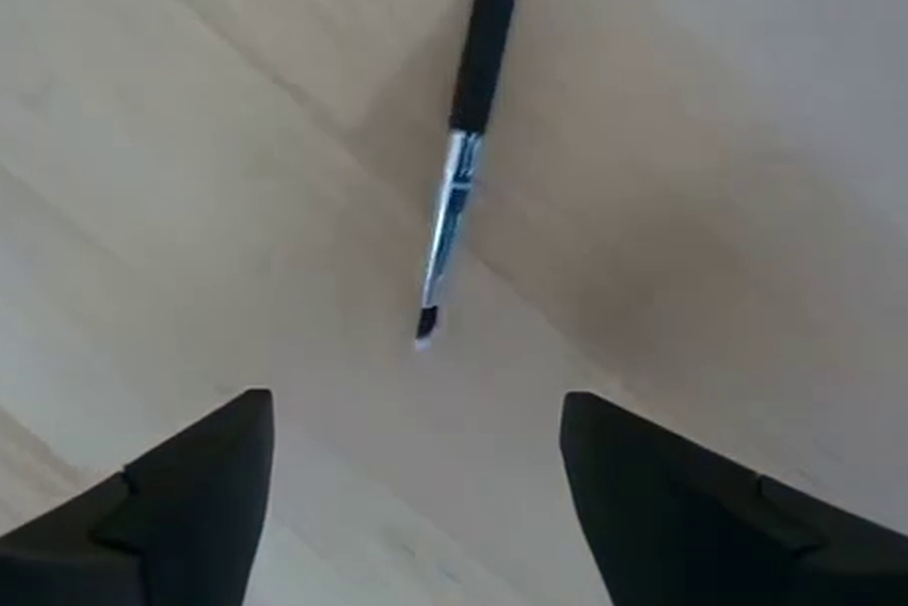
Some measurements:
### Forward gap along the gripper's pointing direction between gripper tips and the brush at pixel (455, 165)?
0.018 m.

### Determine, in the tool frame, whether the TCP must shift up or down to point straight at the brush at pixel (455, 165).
Up.

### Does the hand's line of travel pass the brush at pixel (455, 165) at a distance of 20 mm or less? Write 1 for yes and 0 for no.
0

